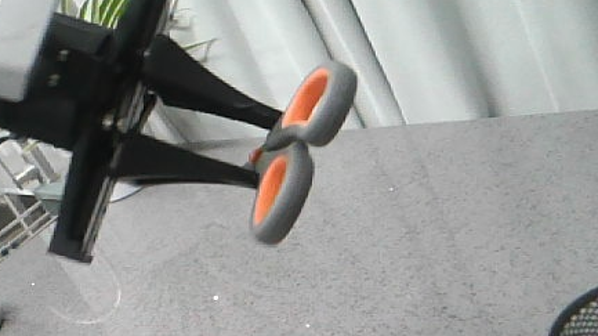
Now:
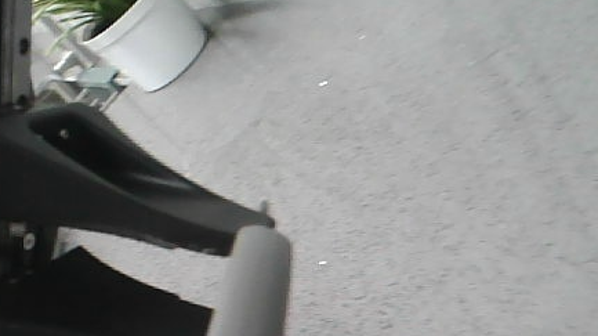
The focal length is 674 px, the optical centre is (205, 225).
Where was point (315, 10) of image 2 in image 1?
hidden
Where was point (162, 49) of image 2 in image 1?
hidden
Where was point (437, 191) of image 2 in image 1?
[358, 274]
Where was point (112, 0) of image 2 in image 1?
hidden
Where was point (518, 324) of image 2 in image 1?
out of view
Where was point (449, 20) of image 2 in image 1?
[376, 160]
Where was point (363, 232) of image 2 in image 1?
[295, 303]
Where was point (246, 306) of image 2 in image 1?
moved
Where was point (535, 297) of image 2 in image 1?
out of view
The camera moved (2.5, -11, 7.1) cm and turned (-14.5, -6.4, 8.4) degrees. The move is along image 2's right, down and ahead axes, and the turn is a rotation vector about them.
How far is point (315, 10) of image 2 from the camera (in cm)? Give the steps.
In image 1: hidden, so can't triangulate
Estimated depth ≈ 90.5 cm
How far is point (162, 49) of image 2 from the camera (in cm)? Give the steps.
In image 1: hidden, so can't triangulate
Estimated depth ≈ 106.0 cm
